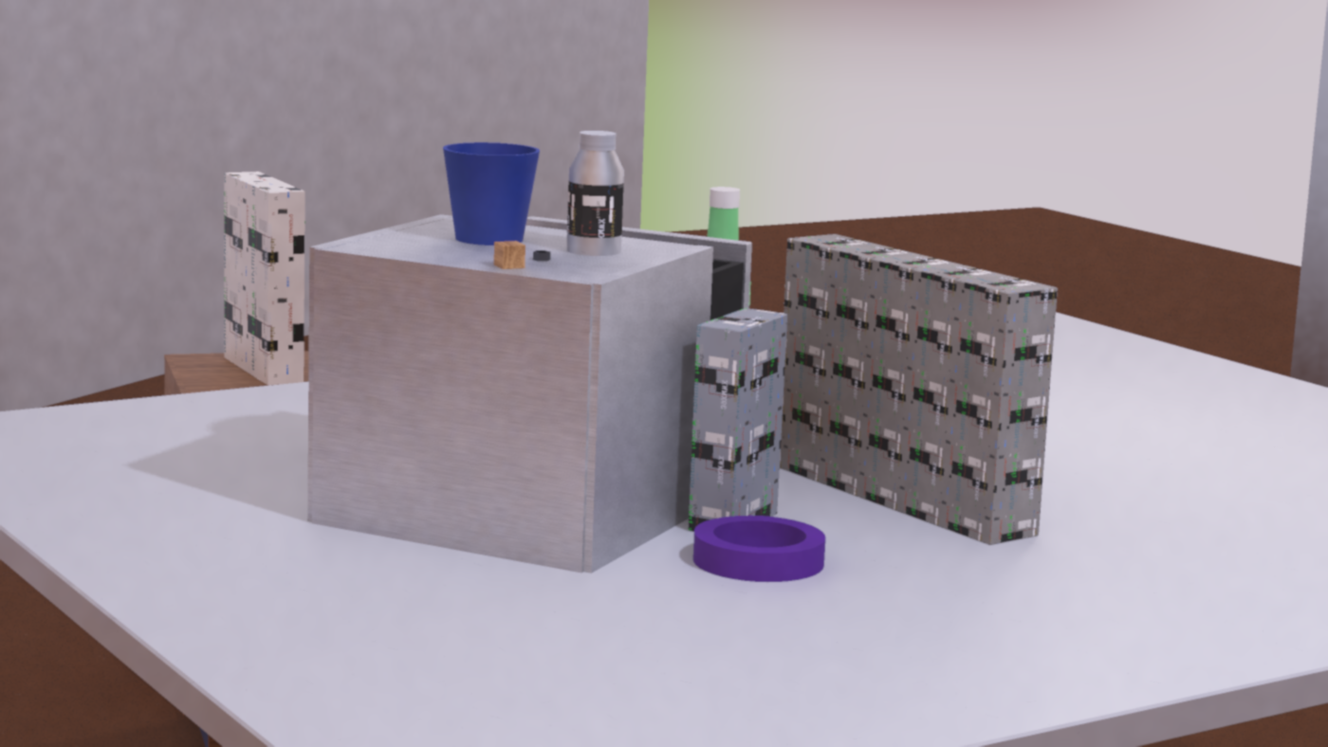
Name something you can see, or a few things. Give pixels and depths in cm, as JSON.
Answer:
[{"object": "cup", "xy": [489, 190], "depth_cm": 202.8}]

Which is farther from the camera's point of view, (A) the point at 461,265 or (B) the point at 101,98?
(B) the point at 101,98

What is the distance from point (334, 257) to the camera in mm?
1989

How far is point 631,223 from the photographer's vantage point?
730.7 cm

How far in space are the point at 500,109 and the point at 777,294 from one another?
907 mm

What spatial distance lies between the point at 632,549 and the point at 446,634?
26.4cm

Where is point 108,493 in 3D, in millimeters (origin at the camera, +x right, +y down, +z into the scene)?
(-481, 104, 2113)

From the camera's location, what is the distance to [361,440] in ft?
6.60

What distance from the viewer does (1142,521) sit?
7.067ft

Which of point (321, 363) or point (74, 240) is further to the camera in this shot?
point (74, 240)

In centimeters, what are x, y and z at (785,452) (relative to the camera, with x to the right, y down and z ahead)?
(11.4, 7.4, 227.3)

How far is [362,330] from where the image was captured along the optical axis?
1991 mm

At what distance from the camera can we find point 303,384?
253.9 cm

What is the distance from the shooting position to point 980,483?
2066 mm

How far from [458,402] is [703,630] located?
29.6cm

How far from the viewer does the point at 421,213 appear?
20.671 ft

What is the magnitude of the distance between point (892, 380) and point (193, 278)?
3.61m

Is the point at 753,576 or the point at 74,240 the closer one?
the point at 753,576
